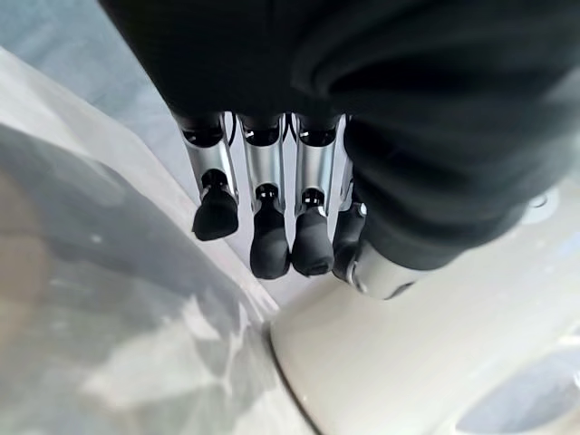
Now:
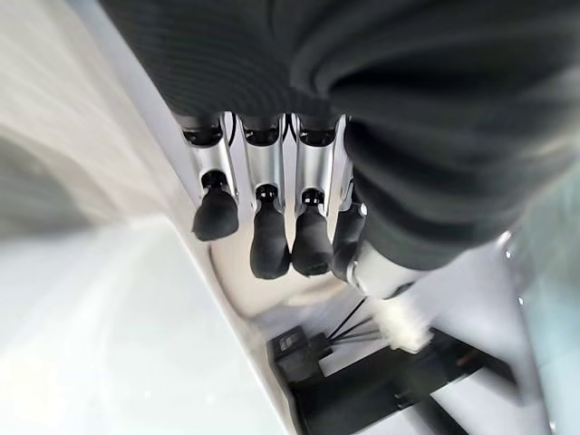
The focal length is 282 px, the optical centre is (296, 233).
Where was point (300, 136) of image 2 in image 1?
on the gripper
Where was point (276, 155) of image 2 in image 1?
moved
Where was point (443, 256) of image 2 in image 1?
on the gripper
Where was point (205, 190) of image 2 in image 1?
on the gripper
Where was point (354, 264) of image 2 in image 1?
on the gripper
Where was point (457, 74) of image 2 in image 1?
on the gripper
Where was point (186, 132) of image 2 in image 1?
on the gripper
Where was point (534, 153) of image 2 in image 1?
on the gripper
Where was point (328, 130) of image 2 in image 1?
on the gripper
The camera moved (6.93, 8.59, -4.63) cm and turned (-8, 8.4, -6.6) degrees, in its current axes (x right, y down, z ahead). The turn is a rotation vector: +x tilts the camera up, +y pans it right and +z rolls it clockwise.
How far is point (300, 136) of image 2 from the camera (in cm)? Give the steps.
Same point in image 1: it moves with the camera, so can't triangulate
Depth ~ 12.1 cm
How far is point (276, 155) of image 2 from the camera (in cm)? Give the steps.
Same point in image 1: it moved, so can't triangulate
Depth ~ 13.2 cm
